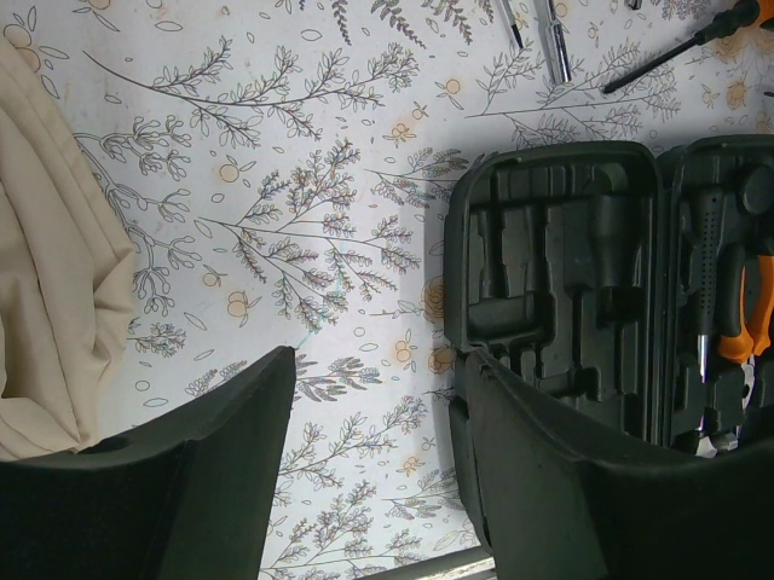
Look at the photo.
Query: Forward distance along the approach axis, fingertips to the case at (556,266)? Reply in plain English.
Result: Around 111 mm to go.
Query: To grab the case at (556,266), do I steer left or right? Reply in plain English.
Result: I'm going with right.
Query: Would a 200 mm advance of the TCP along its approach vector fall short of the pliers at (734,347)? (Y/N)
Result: N
